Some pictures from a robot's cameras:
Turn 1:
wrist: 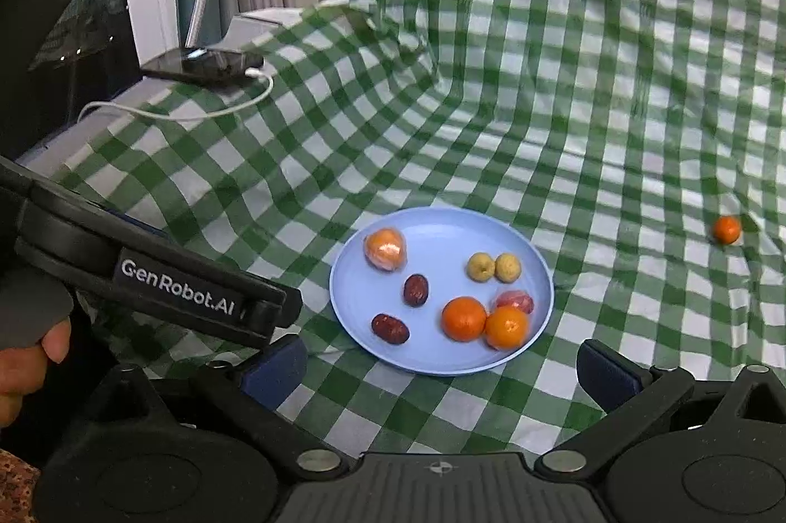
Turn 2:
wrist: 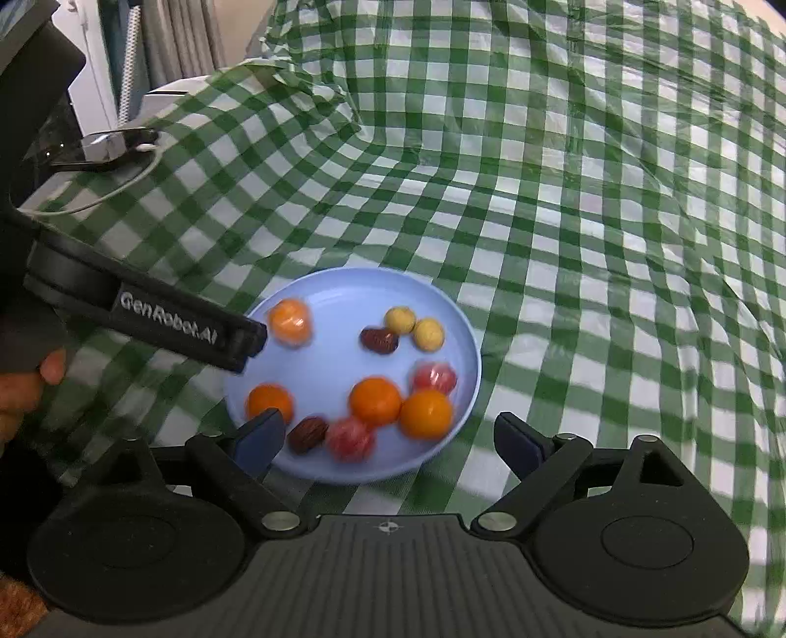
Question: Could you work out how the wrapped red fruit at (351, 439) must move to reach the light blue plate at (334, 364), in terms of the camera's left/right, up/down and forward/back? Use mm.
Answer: Left 19 mm, then up 43 mm, then forward 62 mm.

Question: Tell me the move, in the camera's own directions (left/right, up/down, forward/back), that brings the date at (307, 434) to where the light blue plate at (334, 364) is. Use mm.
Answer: Right 12 mm, then up 43 mm, then forward 54 mm.

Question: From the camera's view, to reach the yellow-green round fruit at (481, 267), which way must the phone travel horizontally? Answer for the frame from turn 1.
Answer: Right.

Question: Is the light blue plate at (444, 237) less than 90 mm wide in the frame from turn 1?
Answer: No.

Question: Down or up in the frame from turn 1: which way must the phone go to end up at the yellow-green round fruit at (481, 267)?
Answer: Down.

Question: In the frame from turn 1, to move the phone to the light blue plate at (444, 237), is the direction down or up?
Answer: Down.

